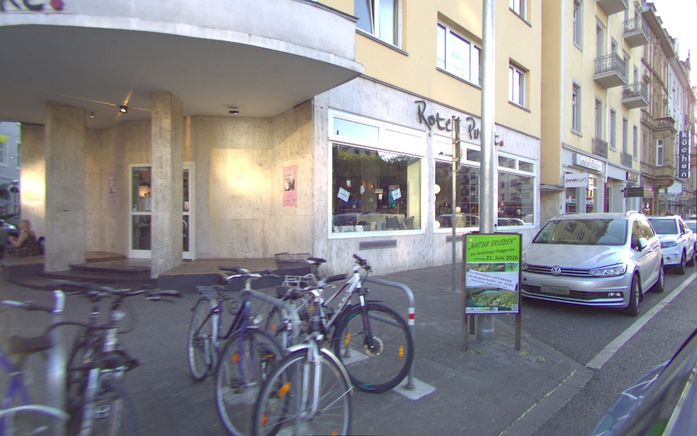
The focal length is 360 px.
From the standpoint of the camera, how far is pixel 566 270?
5747 millimetres

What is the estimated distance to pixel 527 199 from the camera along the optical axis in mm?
14452

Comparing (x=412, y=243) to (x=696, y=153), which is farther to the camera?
(x=696, y=153)

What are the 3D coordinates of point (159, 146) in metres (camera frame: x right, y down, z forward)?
(-3.40, -1.20, 6.67)

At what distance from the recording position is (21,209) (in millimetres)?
9071

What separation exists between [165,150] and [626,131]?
28070 millimetres

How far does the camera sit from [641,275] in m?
5.64

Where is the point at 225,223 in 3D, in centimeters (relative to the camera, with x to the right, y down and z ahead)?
(-273, 22, 832)

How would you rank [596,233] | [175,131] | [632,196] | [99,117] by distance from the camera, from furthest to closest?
[632,196] → [99,117] → [175,131] → [596,233]

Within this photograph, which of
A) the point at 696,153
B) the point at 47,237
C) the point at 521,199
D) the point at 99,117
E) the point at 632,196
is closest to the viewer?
the point at 47,237

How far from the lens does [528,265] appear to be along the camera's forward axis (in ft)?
20.7

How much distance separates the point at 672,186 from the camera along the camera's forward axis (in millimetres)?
33470

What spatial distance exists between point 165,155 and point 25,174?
5.44 meters

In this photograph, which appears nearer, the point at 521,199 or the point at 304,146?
the point at 304,146

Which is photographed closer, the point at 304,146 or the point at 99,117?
the point at 304,146

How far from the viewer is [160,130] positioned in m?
6.65

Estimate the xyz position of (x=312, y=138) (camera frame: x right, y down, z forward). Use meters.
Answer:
(-0.63, -1.44, 7.14)

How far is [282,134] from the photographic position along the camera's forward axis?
8.01 meters

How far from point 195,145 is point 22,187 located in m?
4.91

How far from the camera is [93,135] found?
31.8ft

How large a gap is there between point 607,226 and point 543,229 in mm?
1064

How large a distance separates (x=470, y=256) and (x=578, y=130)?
16897 millimetres

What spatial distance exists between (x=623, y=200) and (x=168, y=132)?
88.9 feet
